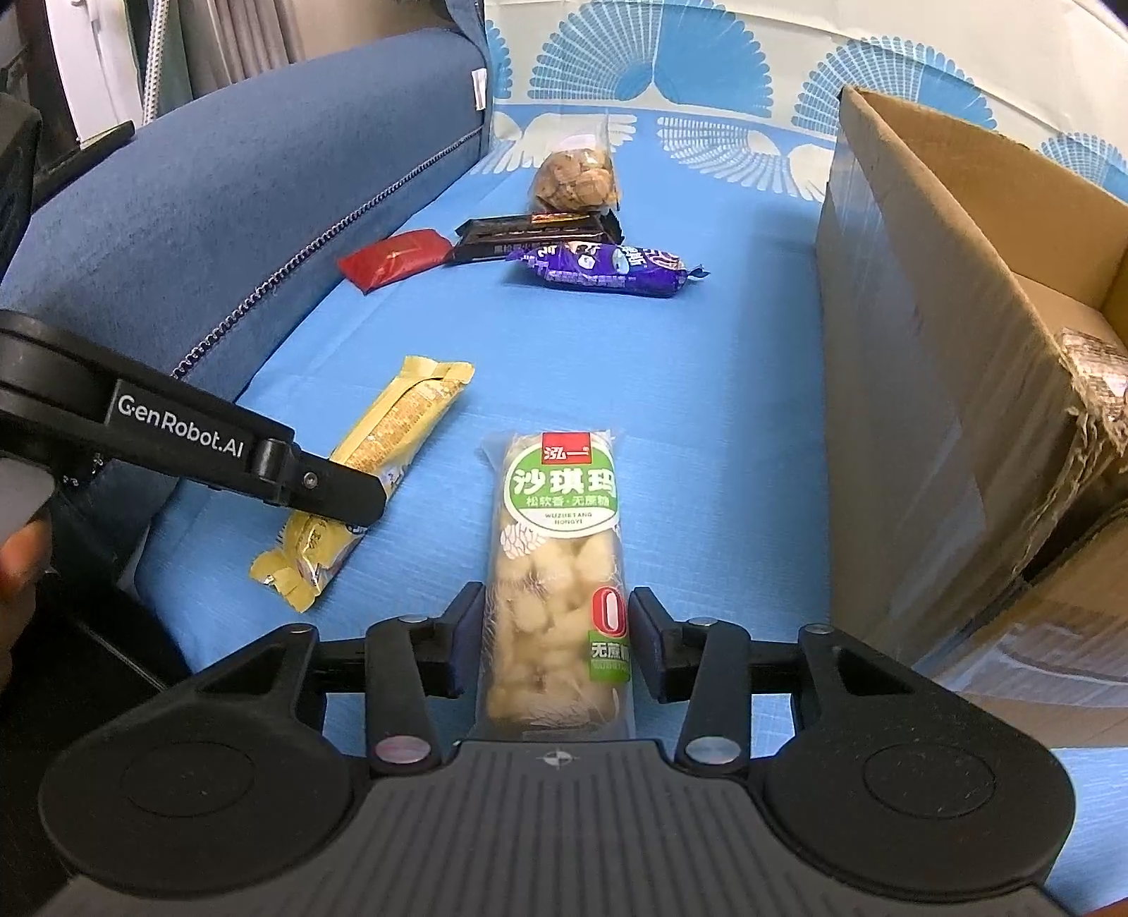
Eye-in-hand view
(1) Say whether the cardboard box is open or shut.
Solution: The cardboard box is open at the top.
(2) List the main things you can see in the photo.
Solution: I can see several packaged snacks, a cardboard box, a blue patterned cloth, a blue padded armrest and black gripper parts.
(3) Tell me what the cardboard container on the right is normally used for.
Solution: Storing or shipping things.
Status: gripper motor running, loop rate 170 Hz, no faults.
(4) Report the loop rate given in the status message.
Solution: The loop rate is 170 Hz.
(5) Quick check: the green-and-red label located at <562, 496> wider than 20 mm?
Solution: Yes.
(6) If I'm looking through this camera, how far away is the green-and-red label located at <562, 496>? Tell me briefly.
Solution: It's roughly 153 mm from the lens.
